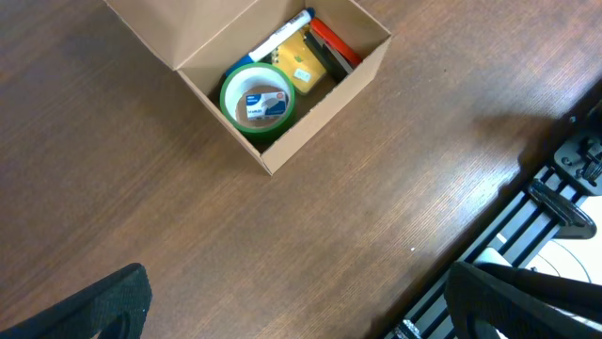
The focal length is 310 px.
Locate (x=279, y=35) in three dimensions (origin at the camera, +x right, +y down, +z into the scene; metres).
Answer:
(-0.028, -0.170, 0.384)

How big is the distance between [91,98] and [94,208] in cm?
15.5

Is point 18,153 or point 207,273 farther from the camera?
point 18,153

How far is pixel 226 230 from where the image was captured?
38.7 cm

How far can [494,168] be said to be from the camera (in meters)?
0.39

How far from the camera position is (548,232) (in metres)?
0.36

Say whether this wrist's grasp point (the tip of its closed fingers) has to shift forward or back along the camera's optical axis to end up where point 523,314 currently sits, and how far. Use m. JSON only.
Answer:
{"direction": "back", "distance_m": 0.031}

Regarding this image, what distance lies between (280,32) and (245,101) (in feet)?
0.32

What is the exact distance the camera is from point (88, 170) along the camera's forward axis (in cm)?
40.6

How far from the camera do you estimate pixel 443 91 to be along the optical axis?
0.41m

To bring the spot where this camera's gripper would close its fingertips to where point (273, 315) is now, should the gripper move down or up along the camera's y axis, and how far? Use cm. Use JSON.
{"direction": "down", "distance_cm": 14.2}

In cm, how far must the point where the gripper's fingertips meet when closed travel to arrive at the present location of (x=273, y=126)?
27.6

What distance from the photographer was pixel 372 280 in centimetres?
37.3

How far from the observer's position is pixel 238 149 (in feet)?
1.33

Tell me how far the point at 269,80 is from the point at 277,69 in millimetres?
29

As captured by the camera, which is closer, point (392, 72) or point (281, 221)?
point (281, 221)

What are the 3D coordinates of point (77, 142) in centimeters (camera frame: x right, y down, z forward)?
(-30.6, -3.8, 41.3)

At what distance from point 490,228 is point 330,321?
22.3 centimetres

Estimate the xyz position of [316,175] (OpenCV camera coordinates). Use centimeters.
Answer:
(1.9, 0.7, 39.7)

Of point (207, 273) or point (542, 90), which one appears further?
point (542, 90)

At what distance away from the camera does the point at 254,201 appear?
1.289ft

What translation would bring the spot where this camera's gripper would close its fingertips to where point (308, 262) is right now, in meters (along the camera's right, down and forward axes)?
(0.010, 0.080, 0.283)

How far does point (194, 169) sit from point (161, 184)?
0.153 ft

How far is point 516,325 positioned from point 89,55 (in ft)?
1.80

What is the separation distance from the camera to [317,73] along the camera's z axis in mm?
402
